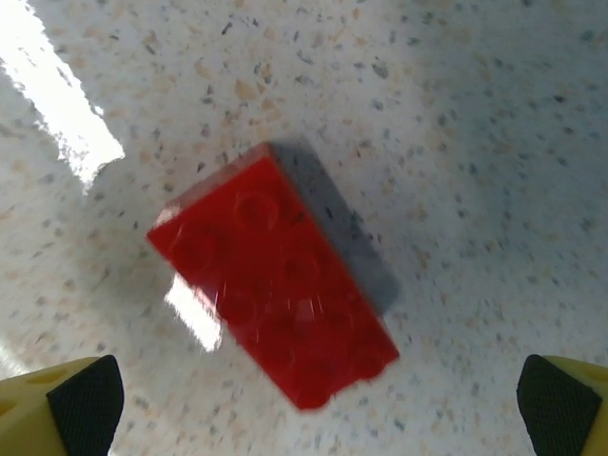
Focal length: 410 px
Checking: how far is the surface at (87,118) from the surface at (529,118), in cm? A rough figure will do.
11 cm
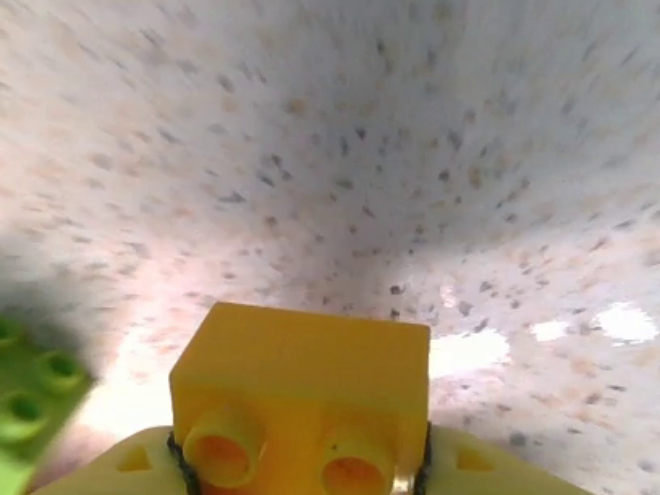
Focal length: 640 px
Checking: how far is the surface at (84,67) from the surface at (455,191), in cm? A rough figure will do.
8 cm
